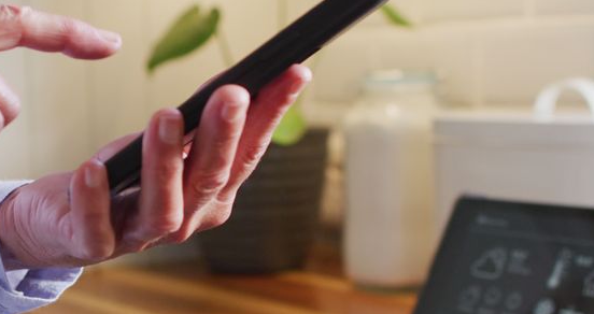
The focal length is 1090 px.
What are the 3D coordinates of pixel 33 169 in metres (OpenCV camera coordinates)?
(-0.35, 0.02, 1.41)

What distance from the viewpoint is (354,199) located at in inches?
51.8

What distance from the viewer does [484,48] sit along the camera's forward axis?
4.53 ft

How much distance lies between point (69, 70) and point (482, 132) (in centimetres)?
59

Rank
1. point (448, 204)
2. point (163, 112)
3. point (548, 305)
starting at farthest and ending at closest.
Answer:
point (448, 204)
point (548, 305)
point (163, 112)

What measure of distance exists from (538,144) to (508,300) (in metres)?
0.19

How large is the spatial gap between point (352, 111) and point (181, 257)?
392mm

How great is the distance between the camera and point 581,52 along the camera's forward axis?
1284 mm

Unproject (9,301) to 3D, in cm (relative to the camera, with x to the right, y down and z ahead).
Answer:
(-18, 9, 66)

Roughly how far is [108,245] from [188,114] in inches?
3.3

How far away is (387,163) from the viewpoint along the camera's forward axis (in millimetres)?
1276

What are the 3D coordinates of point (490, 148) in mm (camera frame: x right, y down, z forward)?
(191, -8, 1109)

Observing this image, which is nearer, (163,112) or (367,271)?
(163,112)

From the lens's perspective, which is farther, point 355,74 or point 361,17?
point 355,74

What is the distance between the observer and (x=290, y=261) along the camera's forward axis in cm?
143

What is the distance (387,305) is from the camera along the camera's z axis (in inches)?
48.3

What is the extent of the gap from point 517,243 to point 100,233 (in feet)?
1.72

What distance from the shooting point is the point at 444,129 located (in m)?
1.15

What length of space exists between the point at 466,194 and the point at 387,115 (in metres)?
0.23

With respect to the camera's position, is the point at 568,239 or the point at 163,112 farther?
the point at 568,239

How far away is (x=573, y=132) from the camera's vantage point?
1.04 m

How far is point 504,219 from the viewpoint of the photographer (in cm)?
101

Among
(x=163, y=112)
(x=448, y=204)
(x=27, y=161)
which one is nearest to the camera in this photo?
(x=163, y=112)
